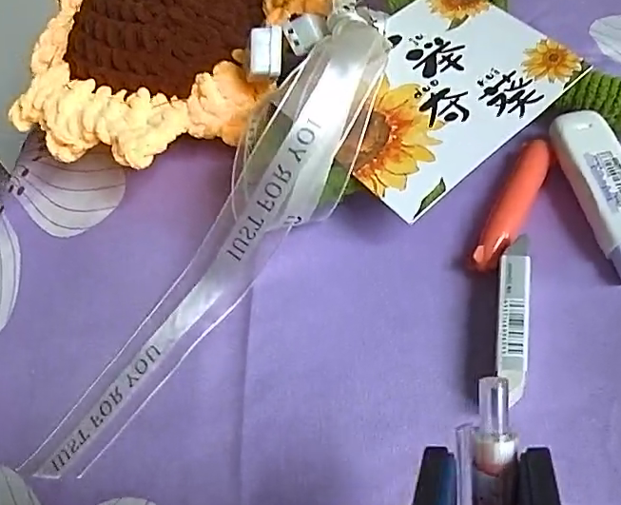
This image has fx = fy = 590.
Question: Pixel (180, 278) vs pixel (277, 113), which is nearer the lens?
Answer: pixel (277, 113)

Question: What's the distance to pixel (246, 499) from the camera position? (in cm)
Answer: 18.7

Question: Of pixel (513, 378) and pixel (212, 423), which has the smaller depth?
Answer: pixel (513, 378)

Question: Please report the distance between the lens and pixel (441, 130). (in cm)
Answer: 22.1

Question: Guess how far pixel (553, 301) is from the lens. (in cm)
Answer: 19.6

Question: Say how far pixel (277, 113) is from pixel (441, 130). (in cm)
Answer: 6.5

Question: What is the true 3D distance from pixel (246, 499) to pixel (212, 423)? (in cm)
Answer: 3.2

